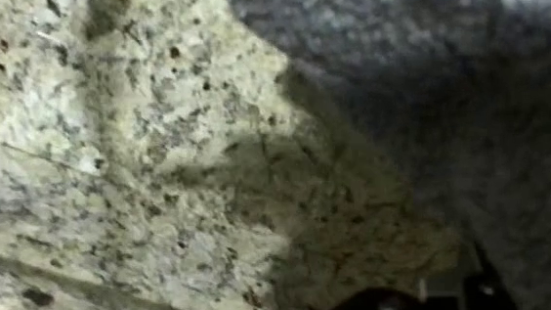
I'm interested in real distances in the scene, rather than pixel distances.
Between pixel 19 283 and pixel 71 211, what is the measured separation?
0.215 ft

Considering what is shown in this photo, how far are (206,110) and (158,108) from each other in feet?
0.074

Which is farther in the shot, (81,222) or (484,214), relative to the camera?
(81,222)

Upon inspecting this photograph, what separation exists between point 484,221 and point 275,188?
268mm

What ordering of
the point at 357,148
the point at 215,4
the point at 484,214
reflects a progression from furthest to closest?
the point at 357,148
the point at 215,4
the point at 484,214

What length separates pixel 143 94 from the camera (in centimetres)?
35.6

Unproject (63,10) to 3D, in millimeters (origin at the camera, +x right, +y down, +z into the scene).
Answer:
(-91, -63, 336)

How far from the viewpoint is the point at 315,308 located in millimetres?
367

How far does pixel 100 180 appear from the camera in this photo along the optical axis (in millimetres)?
382

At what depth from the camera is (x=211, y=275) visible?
0.357 m

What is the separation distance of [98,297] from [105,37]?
11.6cm

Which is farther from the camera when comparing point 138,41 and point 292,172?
point 292,172

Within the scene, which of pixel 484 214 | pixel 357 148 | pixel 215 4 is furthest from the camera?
pixel 357 148

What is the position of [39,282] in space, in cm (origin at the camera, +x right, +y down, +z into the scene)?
(-9.2, 5.1, 30.1)

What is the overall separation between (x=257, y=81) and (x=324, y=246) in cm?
10.7

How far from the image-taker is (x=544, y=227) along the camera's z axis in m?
0.107

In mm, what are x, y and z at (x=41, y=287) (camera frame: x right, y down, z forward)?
(-90, 53, 296)

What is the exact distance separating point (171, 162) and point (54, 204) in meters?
0.058

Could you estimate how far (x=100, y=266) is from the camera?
334 millimetres

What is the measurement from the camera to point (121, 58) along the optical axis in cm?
34.7

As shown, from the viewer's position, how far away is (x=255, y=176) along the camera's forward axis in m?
0.377

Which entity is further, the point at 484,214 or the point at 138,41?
the point at 138,41

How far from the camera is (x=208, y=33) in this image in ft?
1.107
